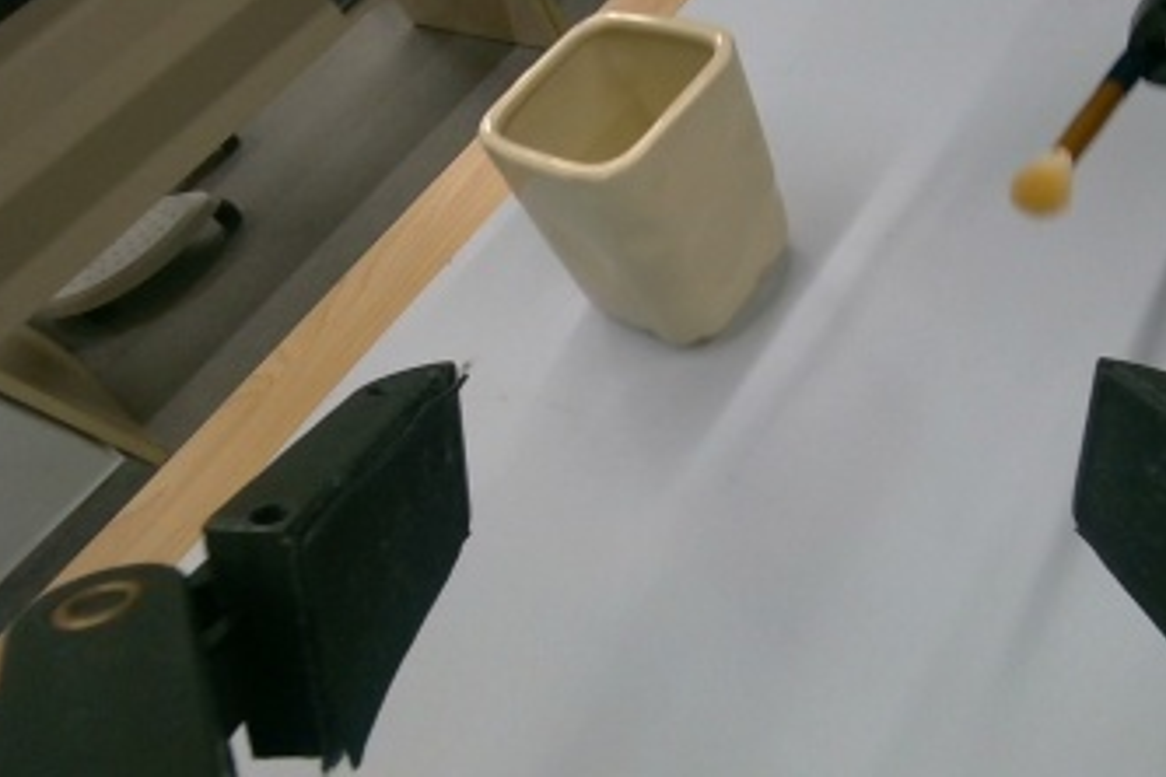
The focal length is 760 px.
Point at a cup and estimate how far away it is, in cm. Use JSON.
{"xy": [635, 173], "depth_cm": 24.9}
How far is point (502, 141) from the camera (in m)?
0.273
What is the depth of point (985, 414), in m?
0.275
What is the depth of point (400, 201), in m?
1.524
